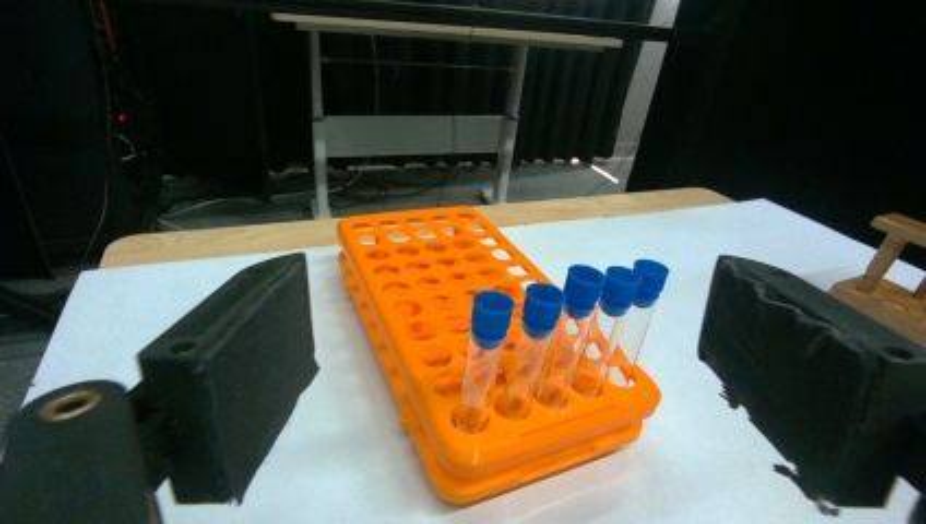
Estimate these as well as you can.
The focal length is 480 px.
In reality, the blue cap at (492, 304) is 0.015 meters wide.
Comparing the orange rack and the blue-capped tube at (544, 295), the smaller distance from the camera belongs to the blue-capped tube.
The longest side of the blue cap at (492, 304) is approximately 0.024 meters.
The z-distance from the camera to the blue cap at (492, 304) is 0.191 meters.
